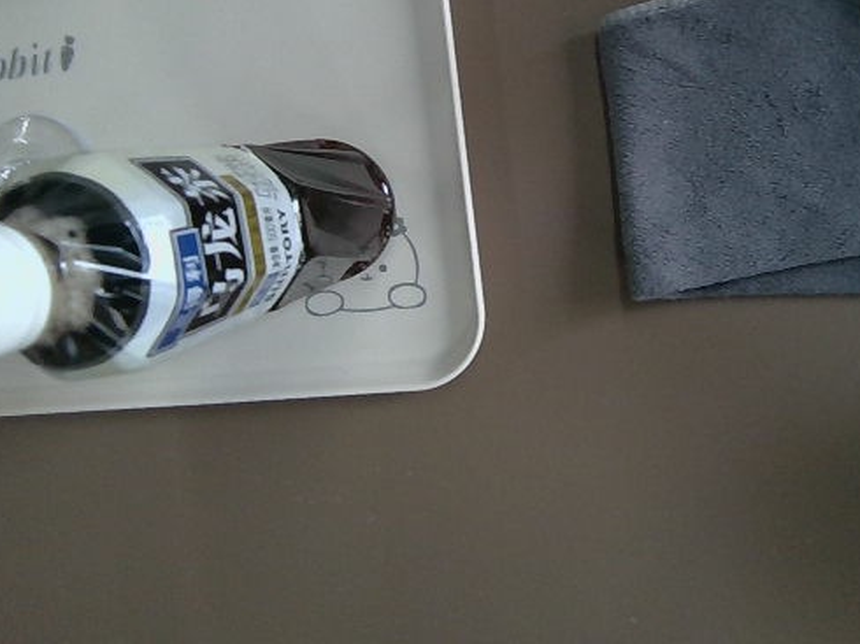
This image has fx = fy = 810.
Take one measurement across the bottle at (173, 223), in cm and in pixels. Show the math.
Real span ≈ 5.6 cm
Opposite edges: (169, 155), (181, 348)
Apparent span = √((181 − 169)² + (348 − 155)²) = 193 px
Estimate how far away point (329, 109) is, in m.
0.38
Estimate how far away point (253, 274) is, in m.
0.25
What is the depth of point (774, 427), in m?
0.36
